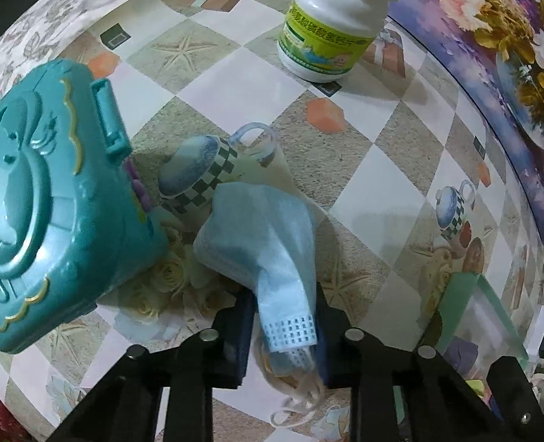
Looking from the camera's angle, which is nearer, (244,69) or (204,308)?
(204,308)

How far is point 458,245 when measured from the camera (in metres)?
0.168

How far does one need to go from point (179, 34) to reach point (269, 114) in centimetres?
10.8

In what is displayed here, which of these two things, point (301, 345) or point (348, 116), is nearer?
point (301, 345)

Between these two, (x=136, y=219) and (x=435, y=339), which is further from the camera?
(x=435, y=339)

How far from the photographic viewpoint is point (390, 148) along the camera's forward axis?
0.164 metres

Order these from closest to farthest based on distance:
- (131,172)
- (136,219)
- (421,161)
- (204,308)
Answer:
(136,219) → (131,172) → (204,308) → (421,161)

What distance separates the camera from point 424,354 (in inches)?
2.40

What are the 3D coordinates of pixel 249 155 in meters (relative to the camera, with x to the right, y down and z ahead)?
(-0.014, -0.039, 0.140)

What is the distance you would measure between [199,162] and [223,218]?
0.047 m

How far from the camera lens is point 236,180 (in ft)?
0.446

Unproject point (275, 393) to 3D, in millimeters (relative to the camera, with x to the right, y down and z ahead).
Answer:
(2, 107, 123)

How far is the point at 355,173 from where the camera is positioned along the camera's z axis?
0.503ft

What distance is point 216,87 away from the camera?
141mm

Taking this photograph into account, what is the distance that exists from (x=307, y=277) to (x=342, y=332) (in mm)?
28

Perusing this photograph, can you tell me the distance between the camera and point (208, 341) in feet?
0.242

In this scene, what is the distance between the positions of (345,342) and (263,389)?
8.3 cm

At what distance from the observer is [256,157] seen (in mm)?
140

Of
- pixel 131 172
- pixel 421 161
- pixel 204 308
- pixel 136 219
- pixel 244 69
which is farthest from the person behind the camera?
pixel 421 161

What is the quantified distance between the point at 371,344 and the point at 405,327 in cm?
10.7

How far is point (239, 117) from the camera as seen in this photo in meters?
0.142

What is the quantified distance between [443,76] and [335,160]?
0.226 meters

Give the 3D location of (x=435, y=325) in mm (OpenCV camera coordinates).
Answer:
(125, 79, 142)
